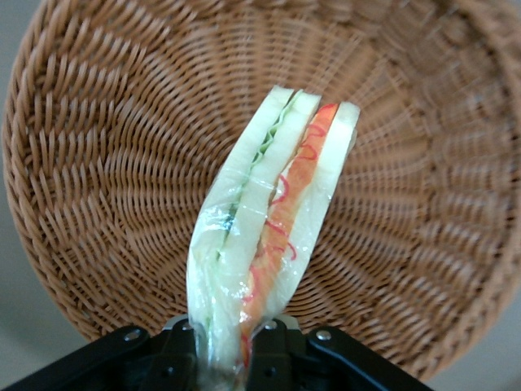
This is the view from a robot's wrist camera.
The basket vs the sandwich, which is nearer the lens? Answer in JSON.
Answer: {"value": "sandwich"}
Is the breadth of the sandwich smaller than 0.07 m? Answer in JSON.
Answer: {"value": true}
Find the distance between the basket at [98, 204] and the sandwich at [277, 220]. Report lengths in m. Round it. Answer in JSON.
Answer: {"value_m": 0.15}
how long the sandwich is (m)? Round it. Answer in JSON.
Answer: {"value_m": 0.13}
